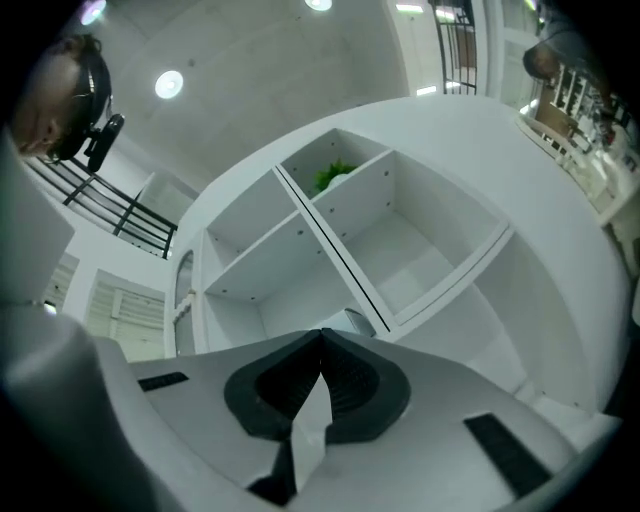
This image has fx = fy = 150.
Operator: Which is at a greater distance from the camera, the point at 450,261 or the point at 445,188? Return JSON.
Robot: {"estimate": "point at 450,261"}
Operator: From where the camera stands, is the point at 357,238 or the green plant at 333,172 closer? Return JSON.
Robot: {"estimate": "green plant at 333,172"}
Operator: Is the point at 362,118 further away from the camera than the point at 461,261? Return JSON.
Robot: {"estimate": true}
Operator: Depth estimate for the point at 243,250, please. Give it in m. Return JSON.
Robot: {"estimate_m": 0.729}
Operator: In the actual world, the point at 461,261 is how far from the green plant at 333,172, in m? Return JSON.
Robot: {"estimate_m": 0.463}
